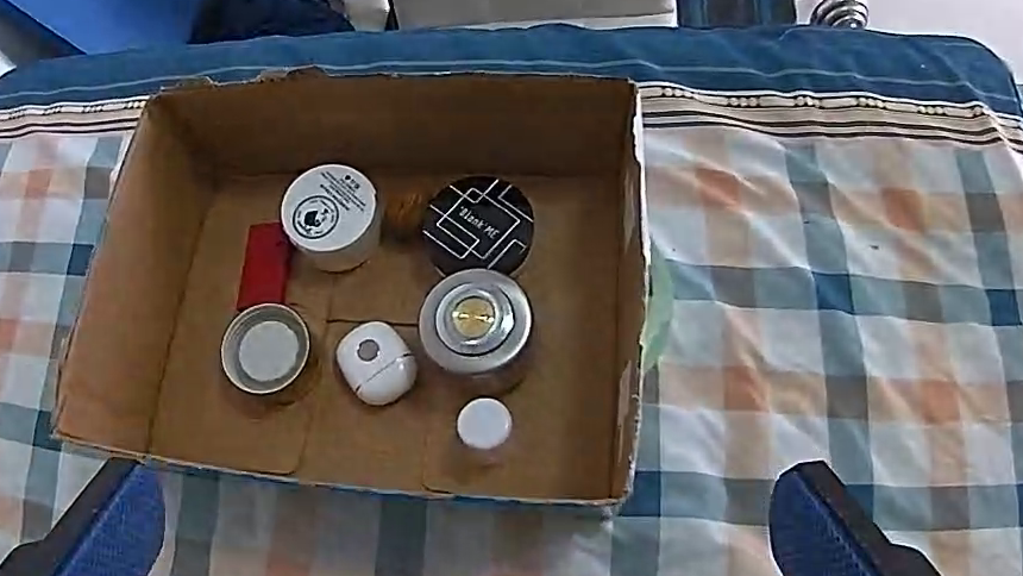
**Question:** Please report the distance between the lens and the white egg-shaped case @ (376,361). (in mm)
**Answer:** It's about 461 millimetres away.

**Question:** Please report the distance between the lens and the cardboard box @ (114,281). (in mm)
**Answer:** It's about 443 millimetres away.

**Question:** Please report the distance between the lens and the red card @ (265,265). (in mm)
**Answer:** It's about 515 millimetres away.

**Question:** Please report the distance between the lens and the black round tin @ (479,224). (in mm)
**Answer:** It's about 481 millimetres away.

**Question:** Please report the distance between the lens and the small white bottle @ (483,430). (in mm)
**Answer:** It's about 409 millimetres away.

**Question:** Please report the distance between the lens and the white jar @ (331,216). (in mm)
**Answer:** It's about 489 millimetres away.

